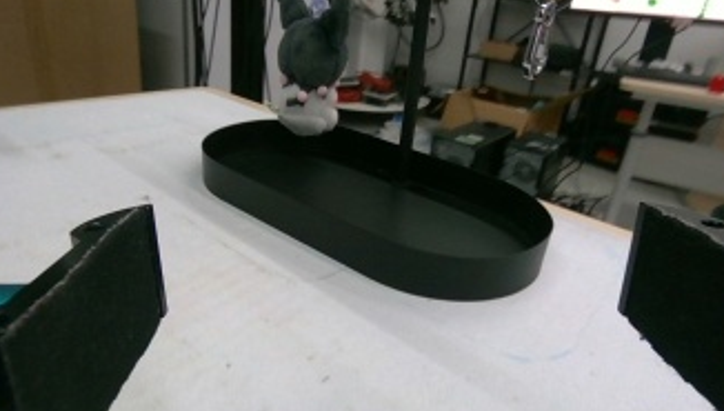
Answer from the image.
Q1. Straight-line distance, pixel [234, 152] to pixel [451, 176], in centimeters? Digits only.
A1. 20.4

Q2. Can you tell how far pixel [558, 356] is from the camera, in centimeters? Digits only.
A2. 24.8

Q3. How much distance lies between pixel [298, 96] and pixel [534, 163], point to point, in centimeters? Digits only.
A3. 145.0

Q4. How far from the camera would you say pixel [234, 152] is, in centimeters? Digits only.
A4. 45.7

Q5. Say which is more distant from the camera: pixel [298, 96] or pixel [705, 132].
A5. pixel [705, 132]

